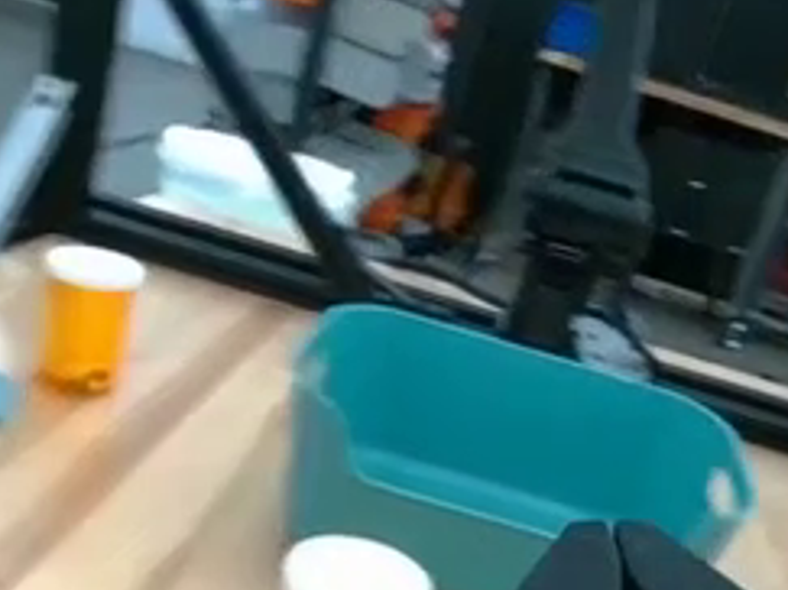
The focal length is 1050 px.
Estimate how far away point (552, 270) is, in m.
0.75
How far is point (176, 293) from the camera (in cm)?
70.9
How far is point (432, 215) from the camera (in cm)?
364.7
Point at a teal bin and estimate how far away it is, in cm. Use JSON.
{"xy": [475, 442], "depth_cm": 54.8}
